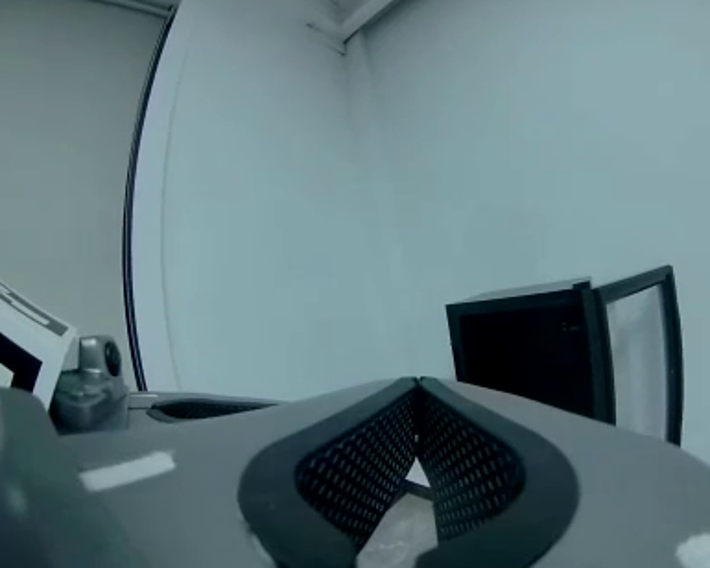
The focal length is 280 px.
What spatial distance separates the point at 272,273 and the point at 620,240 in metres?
1.240

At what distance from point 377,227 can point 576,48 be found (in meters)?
1.180

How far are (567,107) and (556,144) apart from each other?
0.152 m

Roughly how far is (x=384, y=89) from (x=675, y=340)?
1.682 metres

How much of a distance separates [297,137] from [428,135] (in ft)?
1.996

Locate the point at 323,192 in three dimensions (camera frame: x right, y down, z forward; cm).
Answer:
(-15.3, -41.5, 125.9)

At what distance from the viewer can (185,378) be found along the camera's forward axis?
85.3 cm

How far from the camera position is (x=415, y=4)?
110.4cm

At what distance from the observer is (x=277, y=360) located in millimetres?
1049

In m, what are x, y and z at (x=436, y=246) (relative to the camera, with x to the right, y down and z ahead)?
(0.350, -0.163, 1.167)

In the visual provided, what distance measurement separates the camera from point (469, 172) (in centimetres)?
101.5

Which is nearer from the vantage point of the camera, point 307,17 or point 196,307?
point 196,307

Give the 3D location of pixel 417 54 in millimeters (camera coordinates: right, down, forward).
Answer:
(269, -1183, 1135)

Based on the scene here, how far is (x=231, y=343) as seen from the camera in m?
0.961

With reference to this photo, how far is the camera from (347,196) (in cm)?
134.3

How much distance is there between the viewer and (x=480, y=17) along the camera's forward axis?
85.4 centimetres

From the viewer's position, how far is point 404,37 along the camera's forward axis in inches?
46.65

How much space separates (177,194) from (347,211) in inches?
28.77

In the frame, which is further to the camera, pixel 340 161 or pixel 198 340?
pixel 340 161

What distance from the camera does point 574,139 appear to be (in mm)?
690

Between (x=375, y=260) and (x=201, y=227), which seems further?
(x=375, y=260)
